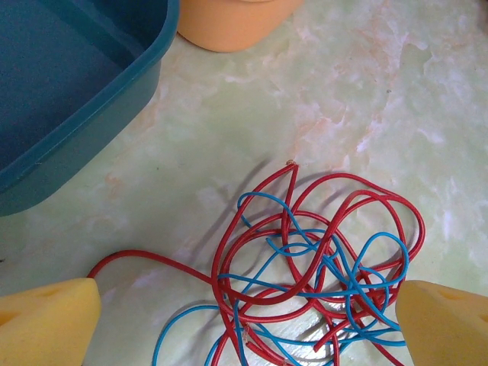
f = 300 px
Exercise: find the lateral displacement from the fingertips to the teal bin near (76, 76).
Close to 10.5 cm to the left.

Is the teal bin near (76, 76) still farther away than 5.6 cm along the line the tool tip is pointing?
yes

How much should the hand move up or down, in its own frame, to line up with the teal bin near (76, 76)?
It's 4.1 cm up in the gripper's frame.

